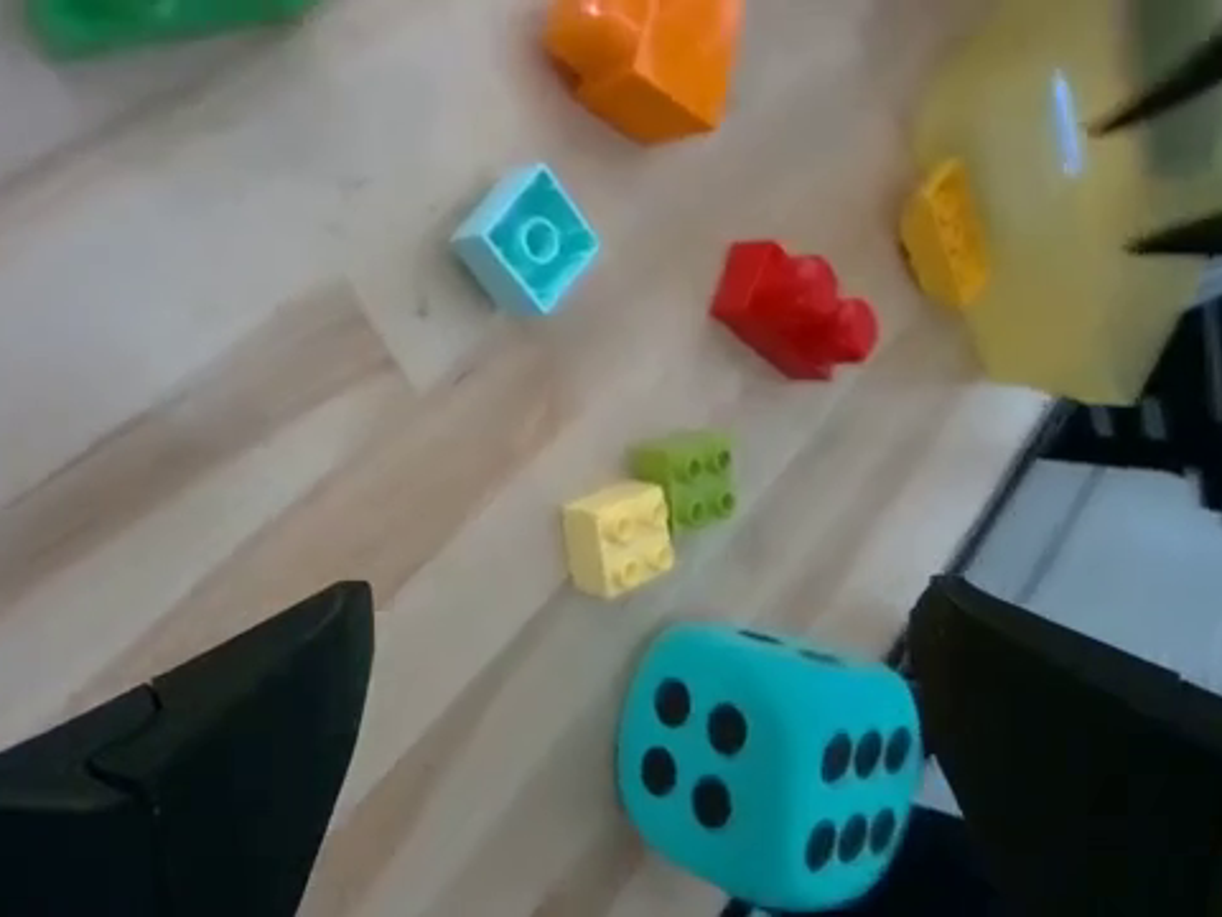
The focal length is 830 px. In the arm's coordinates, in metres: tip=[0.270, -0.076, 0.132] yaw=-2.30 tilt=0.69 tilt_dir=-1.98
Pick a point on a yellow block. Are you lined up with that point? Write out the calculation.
Yellow block: pixel (617, 520)
Where the gripper would land, going straight down: (273, 476)
Offset right in the picture ~ 0.106 m
Offset up in the picture ~ -0.024 m
Picture right, in the arm's axes = (cos(yaw), sin(yaw)) = (cos(-2.30), sin(-2.30)) = (-0.666, -0.746)
Picture up, in the arm's axes = (-sin(yaw), cos(yaw)) = (0.746, -0.666)
Move = offset right * picture right + offset up * picture up = 0.106 * (-0.666, -0.746) + (-0.024) * (0.746, -0.666) = (-0.089, -0.063) m
New position = tip + move = (0.270, -0.076) + (-0.089, -0.063) = (0.181, -0.139) m
Distance to move = sqrt((-0.089)**2 + (-0.063)**2) = 0.109 m
Lined up (within 0.02 m)? 0.109 >= 0.02, so no
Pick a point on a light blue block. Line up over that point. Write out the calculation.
Light blue block: pixel (525, 240)
Where the gripper would land, going straight down: (273, 476)
Offset right in the picture ~ 0.070 m
Offset up in the picture ~ 0.064 m
Picture right, in the arm's axes = (cos(yaw), sin(yaw)) = (cos(-2.30), sin(-2.30)) = (-0.666, -0.746)
Picture up, in the arm's axes = (-sin(yaw), cos(yaw)) = (0.746, -0.666)
Move = offset right * picture right + offset up * picture up = 0.070 * (-0.666, -0.746) + 0.064 * (0.746, -0.666) = (0.001, -0.095) m
New position = tip + move = (0.270, -0.076) + (0.001, -0.095) = (0.271, -0.171) m
Distance to move = sqrt(0.001**2 + (-0.095)**2) = 0.095 m
Lined up before moving (within 0.02 m)? 0.095 >= 0.02, so no
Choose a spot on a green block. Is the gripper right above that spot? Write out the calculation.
Green block: pixel (686, 462)
Where the gripper would land, going straight down: (273, 476)
Offset right in the picture ~ 0.138 m
Offset up in the picture ~ -0.007 m
Picture right, in the arm's axes = (cos(yaw), sin(yaw)) = (cos(-2.30), sin(-2.30)) = (-0.666, -0.746)
Picture up, in the arm's axes = (-sin(yaw), cos(yaw)) = (0.746, -0.666)
Move = offset right * picture right + offset up * picture up = 0.138 * (-0.666, -0.746) + (-0.007) * (0.746, -0.666) = (-0.097, -0.098) m
New position = tip + move = (0.270, -0.076) + (-0.097, -0.098) = (0.173, -0.174) m
Distance to move = sqrt((-0.097)**2 + (-0.098)**2) = 0.138 m
Lined up (within 0.02 m)? 0.138 >= 0.02, so no
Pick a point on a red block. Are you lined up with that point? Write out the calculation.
Red block: pixel (808, 327)
Where the gripper would land, going straight down: (273, 476)
Offset right in the picture ~ 0.195 m
Offset up in the picture ~ 0.040 m
Picture right, in the arm's axes = (cos(yaw), sin(yaw)) = (cos(-2.30), sin(-2.30)) = (-0.666, -0.746)
Picture up, in the arm's axes = (-sin(yaw), cos(yaw)) = (0.746, -0.666)
Move = offset right * picture right + offset up * picture up = 0.195 * (-0.666, -0.746) + 0.040 * (0.746, -0.666) = (-0.100, -0.172) m
New position = tip + move = (0.270, -0.076) + (-0.100, -0.172) = (0.170, -0.248) m
Distance to move = sqrt((-0.100)**2 + (-0.172)**2) = 0.199 m
Lined up (within 0.02 m)? 0.199 >= 0.02, so no
